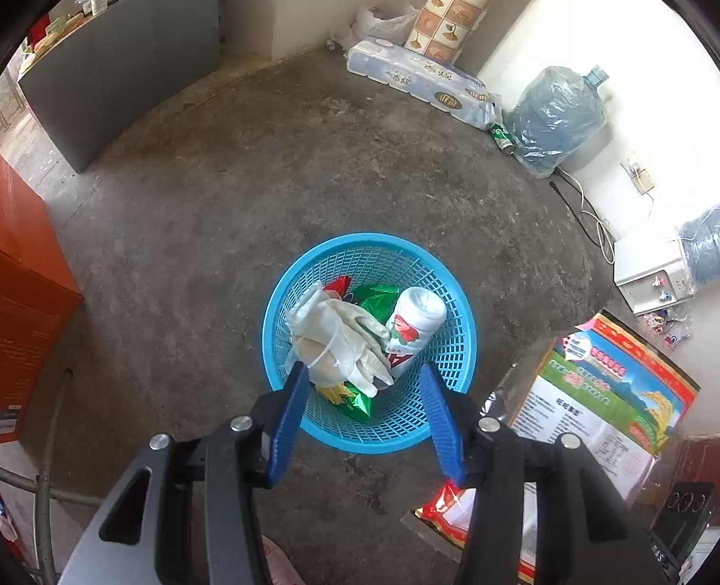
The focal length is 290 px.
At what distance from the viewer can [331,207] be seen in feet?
1.895

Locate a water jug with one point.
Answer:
(554, 117)

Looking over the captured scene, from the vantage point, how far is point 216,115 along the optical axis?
57.3 cm

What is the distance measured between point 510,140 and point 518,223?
1.036ft

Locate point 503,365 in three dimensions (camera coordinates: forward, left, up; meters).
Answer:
(0.582, -0.330, -0.165)

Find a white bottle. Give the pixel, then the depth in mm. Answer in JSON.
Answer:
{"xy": [414, 321], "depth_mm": 338}

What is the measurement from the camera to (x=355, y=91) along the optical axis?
704 mm

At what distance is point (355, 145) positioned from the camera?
64.0 cm

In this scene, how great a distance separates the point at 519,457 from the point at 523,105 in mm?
1050

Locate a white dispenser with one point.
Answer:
(649, 273)

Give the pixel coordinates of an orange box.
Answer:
(22, 310)

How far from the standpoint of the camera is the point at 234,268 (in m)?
0.498

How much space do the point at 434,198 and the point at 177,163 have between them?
62.3cm

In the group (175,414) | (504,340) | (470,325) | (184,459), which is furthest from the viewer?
(504,340)

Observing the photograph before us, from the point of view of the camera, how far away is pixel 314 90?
2.196 ft

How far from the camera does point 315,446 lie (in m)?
0.450

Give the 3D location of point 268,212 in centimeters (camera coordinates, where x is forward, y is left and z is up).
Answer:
(54.1, 18.4, 16.2)

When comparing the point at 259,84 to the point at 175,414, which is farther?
the point at 259,84

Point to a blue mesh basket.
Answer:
(458, 333)

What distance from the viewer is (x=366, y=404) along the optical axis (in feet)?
1.110

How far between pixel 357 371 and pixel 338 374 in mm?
24

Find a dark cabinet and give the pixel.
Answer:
(120, 68)

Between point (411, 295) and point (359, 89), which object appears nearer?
point (411, 295)
